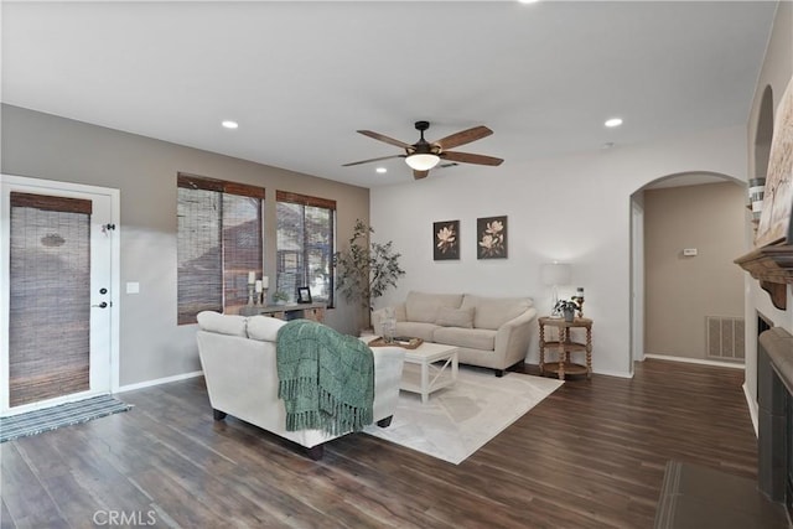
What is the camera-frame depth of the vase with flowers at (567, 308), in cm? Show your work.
Edge pixels: (553, 310), (581, 310)
Actual size across the line of sight ≈ 33.8 cm
Size in the image = 581 - 553 = 28 px
Focal length ≈ 420 px
Distance from the camera = focal length * actual size / size in the image = 420 * 33.8 / 28 = 507.0 cm
